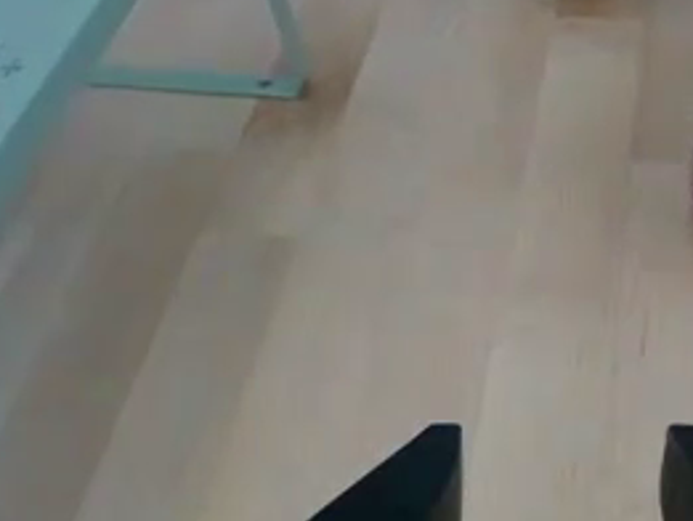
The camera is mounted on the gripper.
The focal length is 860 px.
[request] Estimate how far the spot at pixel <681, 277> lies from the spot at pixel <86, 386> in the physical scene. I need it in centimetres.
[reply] Roughly 24.6 centimetres.
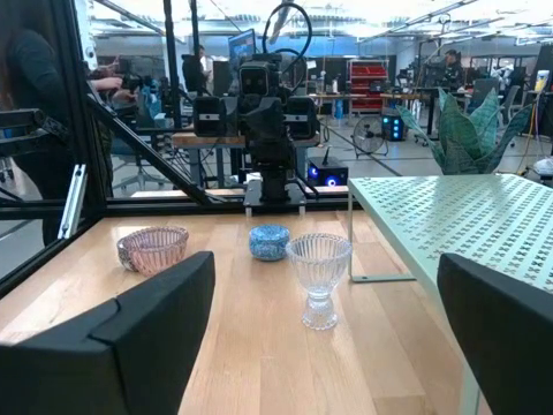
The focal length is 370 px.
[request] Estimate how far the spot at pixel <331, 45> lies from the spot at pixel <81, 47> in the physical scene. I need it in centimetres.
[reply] Roughly 422.7 centimetres.
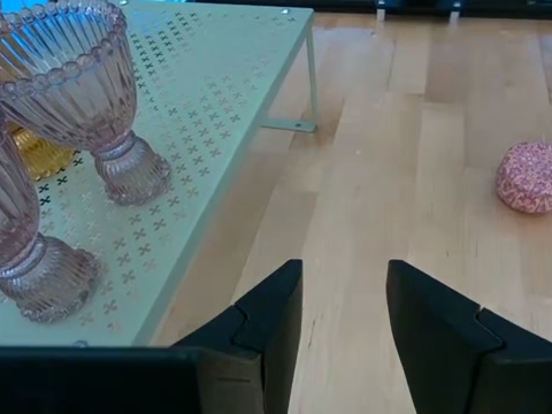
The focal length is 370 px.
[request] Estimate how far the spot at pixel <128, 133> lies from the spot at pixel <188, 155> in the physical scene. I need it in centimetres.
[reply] Roughly 4.5 centimetres.
